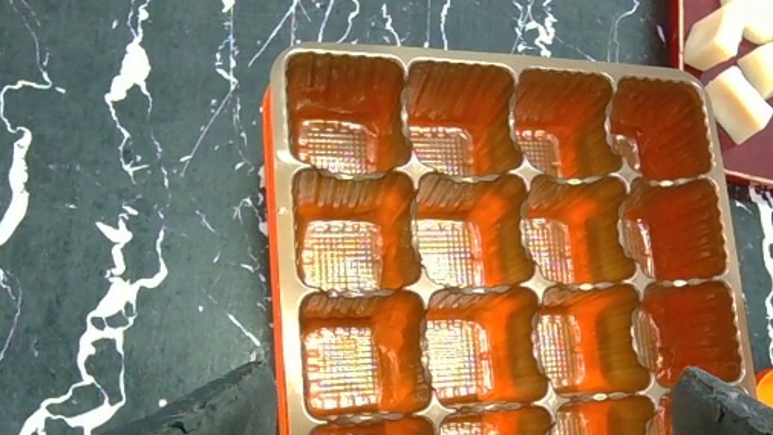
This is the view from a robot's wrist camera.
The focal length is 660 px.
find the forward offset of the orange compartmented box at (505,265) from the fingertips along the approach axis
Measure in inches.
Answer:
I'd say 4.3 in.
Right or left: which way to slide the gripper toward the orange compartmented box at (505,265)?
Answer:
Right for the orange compartmented box at (505,265).
